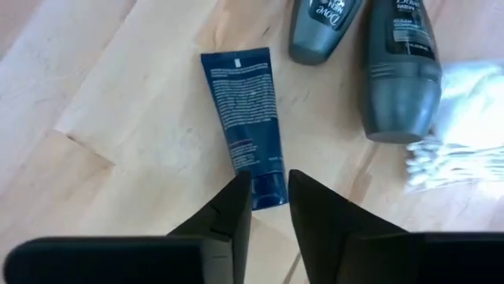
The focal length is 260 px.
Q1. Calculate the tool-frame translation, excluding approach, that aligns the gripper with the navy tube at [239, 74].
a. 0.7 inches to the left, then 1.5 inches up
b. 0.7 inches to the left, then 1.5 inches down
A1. a.

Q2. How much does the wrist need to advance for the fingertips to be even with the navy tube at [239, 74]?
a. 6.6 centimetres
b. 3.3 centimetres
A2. a.

